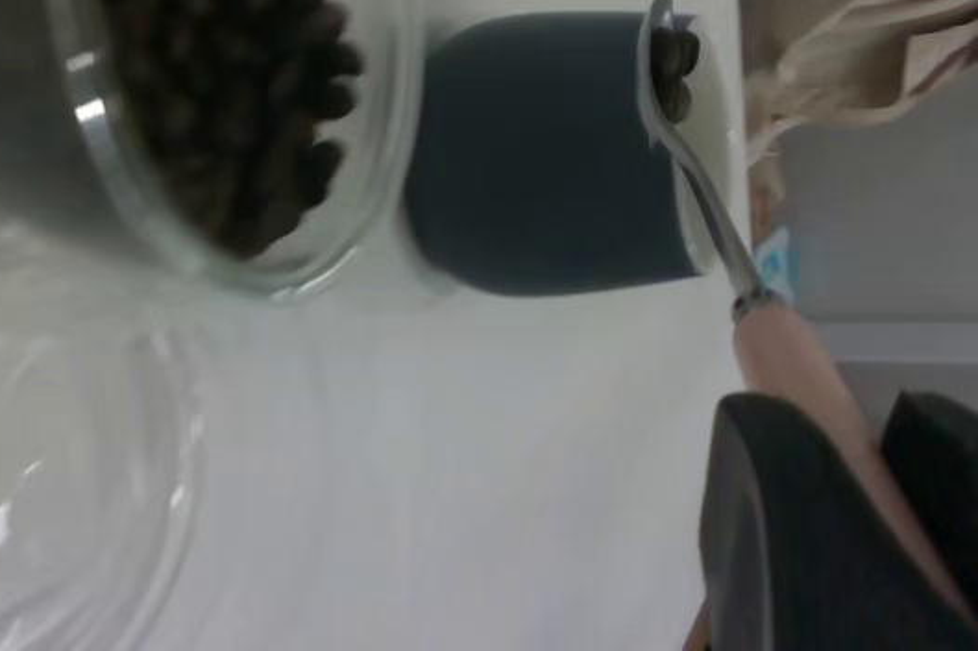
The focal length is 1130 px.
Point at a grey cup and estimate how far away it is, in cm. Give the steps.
Position in the image: (544, 161)
Opposite edges: (517, 17), (558, 294)
Span in the image = √((558 - 517)² + (294 - 17)²) = 280 px
Physical span ≈ 8.8 cm
Distance from the camera = focal length · physical span / span in the image = 1130 · 8.8 / 280 = 35.5 cm
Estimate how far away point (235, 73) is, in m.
0.166
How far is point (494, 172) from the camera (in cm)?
33.6
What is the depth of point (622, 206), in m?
0.321
